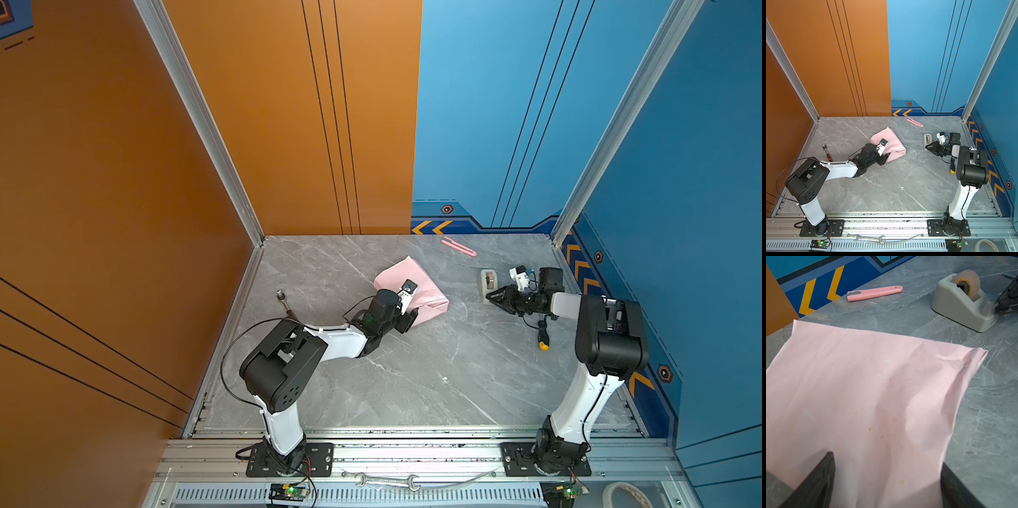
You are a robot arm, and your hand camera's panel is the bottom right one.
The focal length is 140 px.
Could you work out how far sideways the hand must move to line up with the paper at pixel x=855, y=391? 2.2 cm left or so.
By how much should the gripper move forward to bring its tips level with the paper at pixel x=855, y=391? Roughly 4.5 cm.
